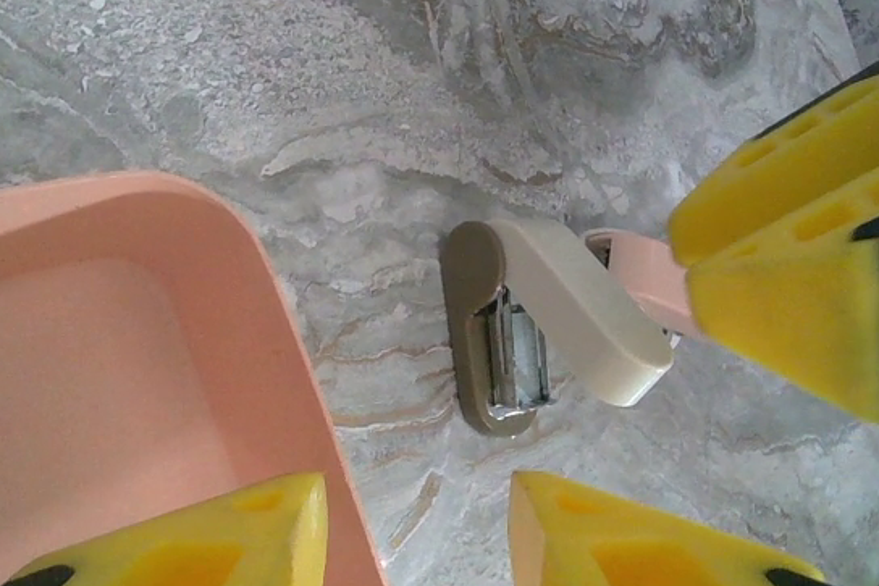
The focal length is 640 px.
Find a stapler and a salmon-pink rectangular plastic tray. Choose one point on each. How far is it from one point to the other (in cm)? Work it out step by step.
Stapler: at (527, 291), depth ≈ 17.4 cm
Salmon-pink rectangular plastic tray: at (97, 368), depth ≈ 13.7 cm
Offset in the image plane ≈ 10.1 cm
Depth offset = 17.4 − 13.7 = 3.7 cm
Straight-line distance = √(offset in the image plane² + depth offset²) = √(10.1² + 3.7²) = 10.8 cm
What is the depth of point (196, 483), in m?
0.145
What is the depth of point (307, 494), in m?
0.081
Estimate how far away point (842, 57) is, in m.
0.432
